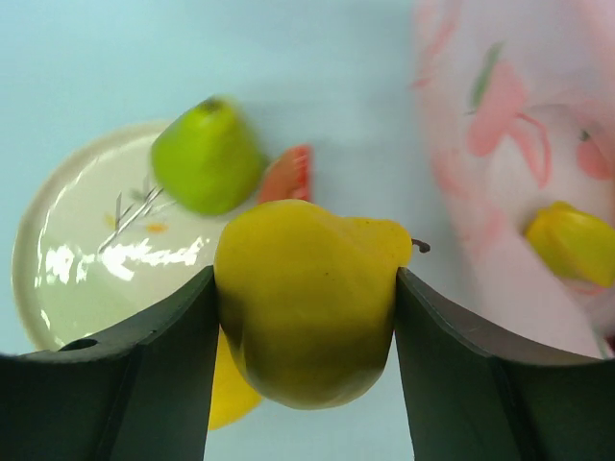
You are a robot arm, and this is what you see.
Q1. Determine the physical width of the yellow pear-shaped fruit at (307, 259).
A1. 6 centimetres

